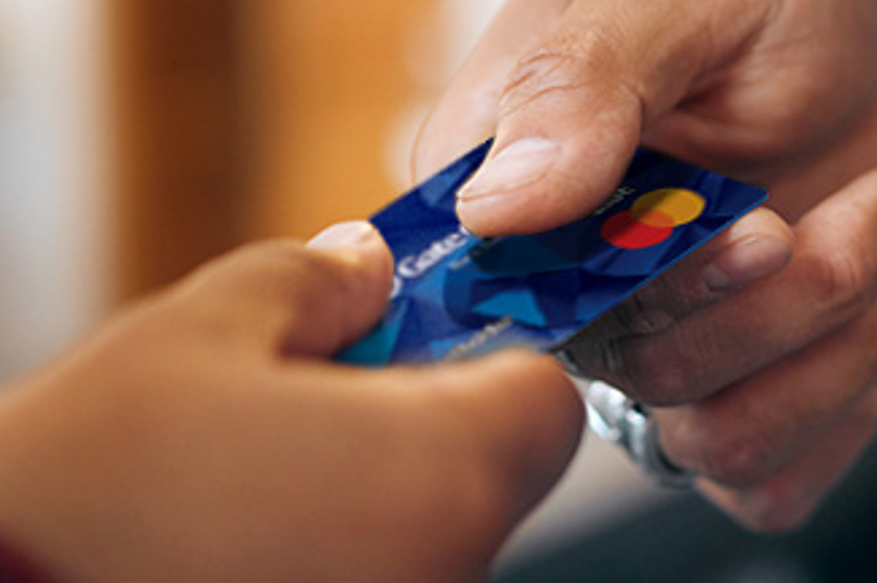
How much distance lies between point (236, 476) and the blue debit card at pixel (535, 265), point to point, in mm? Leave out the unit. 91
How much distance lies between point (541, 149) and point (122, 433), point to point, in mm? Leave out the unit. 96
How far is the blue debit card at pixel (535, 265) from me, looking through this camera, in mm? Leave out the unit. 363
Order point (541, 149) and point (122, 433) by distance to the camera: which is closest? point (122, 433)
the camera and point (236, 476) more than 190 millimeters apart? yes
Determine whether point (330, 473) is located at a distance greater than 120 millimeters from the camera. yes
